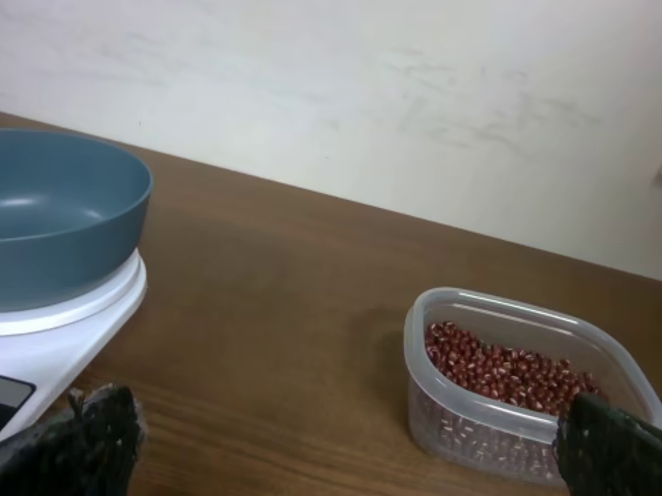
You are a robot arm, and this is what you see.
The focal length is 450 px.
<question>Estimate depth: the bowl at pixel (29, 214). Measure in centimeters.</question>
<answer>I'd estimate 36.1 cm.</answer>
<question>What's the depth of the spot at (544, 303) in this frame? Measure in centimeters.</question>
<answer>Estimated at 49.0 cm.</answer>
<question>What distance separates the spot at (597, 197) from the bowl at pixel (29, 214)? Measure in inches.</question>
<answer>Estimated: 24.6 in.</answer>
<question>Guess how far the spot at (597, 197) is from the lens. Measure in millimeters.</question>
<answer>The depth is 569 mm.</answer>
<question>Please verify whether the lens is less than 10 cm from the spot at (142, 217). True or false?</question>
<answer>false</answer>
